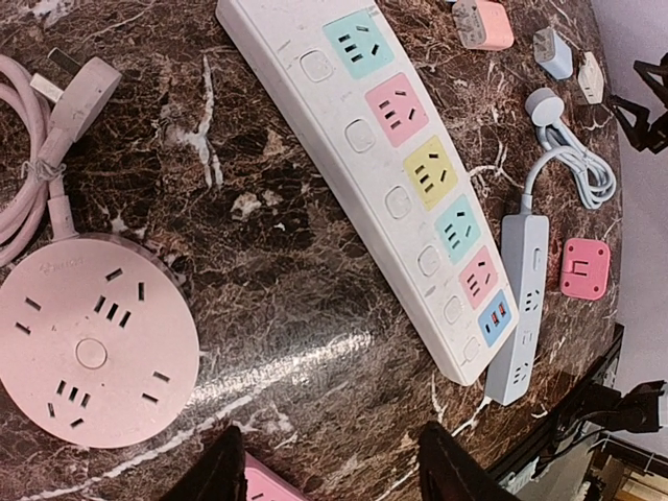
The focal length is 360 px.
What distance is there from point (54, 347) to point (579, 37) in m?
0.636

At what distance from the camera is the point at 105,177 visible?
14.8 centimetres

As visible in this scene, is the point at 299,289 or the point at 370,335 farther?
the point at 370,335

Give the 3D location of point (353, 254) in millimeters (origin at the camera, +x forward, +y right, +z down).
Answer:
(216, 17, 1)

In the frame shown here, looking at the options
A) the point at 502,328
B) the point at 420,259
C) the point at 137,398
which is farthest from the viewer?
the point at 502,328

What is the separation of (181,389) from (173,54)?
16.5cm

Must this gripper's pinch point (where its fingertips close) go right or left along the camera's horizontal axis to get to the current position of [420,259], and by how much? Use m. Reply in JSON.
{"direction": "right", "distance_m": 0.052}

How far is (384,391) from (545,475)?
1.569 feet

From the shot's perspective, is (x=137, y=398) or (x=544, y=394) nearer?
(x=137, y=398)

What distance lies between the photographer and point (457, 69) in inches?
9.52

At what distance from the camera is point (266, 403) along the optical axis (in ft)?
0.657

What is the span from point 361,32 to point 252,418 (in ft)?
0.748

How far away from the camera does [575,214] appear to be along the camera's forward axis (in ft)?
1.172

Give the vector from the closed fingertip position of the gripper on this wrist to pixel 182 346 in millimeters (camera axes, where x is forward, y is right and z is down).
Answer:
(54, -66, -12)

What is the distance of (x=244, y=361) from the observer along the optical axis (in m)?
0.191

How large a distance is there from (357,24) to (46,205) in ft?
0.600

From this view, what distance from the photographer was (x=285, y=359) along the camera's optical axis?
203 mm

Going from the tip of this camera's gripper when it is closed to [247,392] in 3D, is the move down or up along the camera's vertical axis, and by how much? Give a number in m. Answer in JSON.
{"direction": "down", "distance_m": 0.028}

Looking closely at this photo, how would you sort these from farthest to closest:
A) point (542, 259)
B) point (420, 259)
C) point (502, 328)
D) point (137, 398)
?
1. point (542, 259)
2. point (502, 328)
3. point (420, 259)
4. point (137, 398)

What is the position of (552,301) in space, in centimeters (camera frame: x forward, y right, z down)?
(34.8, 25.8, 5.6)

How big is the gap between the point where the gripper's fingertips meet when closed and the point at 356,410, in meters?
0.152

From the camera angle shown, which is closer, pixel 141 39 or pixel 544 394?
pixel 141 39

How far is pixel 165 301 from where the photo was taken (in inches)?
5.57

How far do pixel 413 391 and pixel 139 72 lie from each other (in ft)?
0.909

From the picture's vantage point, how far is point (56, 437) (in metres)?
0.142

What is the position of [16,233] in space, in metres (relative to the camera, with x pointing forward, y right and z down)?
(0.127, -0.148, -0.009)

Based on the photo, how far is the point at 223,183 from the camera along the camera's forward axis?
0.575ft
